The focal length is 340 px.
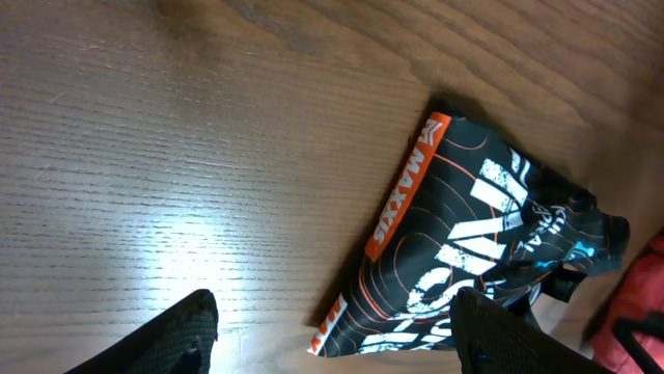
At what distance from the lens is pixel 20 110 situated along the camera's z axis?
14.2 centimetres

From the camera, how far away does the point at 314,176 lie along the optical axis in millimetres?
208

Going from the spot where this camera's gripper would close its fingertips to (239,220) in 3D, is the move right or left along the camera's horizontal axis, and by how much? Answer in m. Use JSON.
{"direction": "left", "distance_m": 0.056}

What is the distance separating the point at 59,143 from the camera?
0.496 ft

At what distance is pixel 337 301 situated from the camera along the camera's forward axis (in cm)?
24.4

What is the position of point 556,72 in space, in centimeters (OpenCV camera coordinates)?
(17.0, -8.9, 25.6)

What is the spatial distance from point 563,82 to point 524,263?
5.77 inches

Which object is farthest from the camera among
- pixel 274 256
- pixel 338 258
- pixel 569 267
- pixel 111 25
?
pixel 569 267

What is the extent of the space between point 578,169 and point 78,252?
39.1 cm

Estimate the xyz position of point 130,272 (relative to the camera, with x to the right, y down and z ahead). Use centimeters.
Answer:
(-11.3, 4.7, 18.5)

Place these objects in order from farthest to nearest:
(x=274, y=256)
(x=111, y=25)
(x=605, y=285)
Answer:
1. (x=605, y=285)
2. (x=274, y=256)
3. (x=111, y=25)

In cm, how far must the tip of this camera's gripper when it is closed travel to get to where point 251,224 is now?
11.9

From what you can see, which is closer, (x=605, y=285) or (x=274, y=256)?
(x=274, y=256)

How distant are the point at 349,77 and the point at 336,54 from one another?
15mm

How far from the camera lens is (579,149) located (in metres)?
0.30

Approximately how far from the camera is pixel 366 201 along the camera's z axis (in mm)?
230

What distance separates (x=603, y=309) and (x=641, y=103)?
291 mm

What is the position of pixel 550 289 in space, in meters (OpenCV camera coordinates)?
(0.201, 0.094, 0.310)

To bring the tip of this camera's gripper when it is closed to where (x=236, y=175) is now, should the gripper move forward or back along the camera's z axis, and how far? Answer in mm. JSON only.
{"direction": "forward", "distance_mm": 93}

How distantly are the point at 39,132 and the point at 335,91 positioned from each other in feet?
0.47

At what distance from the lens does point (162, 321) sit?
73 millimetres

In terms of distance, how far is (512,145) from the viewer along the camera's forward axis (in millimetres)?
263

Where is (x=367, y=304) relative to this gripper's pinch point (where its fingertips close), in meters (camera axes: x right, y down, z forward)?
(0.024, 0.046, 0.135)

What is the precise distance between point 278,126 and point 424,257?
125 mm

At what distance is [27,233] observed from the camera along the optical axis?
159 mm

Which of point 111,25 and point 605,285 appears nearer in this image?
point 111,25

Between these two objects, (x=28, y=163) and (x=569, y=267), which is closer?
(x=28, y=163)
